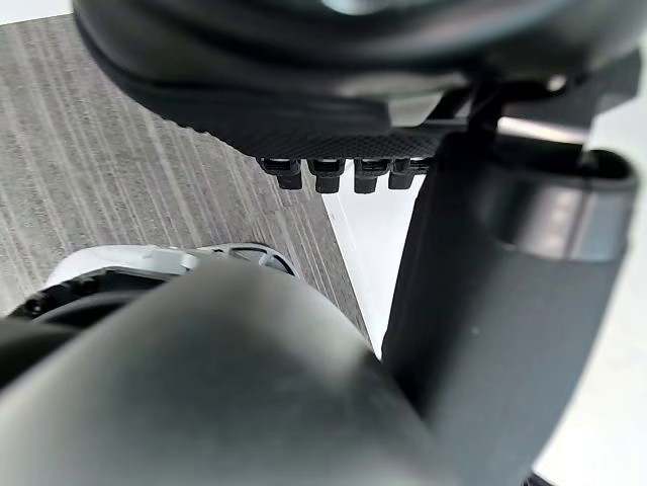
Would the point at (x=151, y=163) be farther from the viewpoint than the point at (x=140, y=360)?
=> yes
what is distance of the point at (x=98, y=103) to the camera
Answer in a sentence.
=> In camera coordinates, the point at (x=98, y=103) has a depth of 51.0 centimeters.
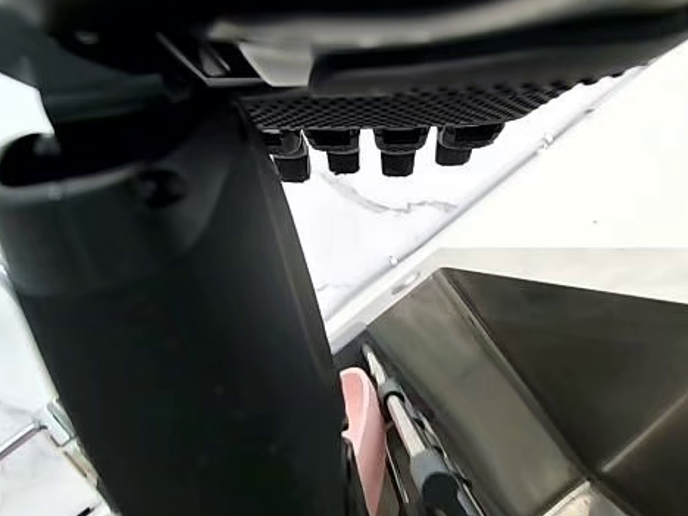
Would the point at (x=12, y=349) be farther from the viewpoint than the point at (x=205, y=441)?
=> yes
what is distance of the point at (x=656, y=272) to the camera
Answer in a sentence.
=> In camera coordinates, the point at (x=656, y=272) has a depth of 14.9 centimeters.
